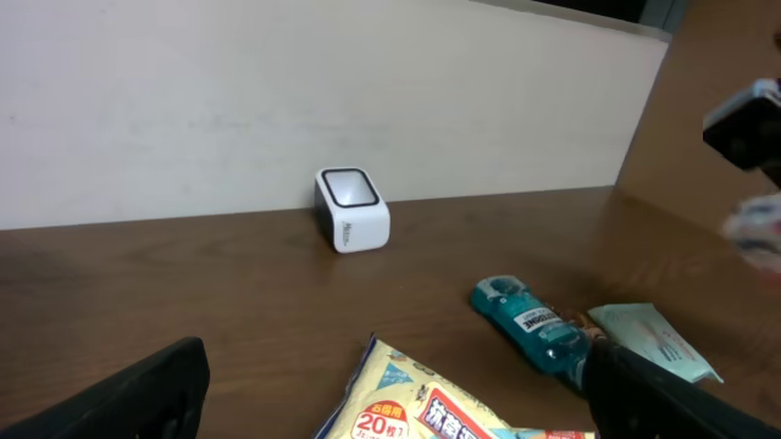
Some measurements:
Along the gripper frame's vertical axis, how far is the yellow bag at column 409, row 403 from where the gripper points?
Go 18.0 cm down.
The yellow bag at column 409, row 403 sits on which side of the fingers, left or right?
From what I can see, right.
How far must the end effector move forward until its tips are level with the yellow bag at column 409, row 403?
13.3 cm along the approach axis.
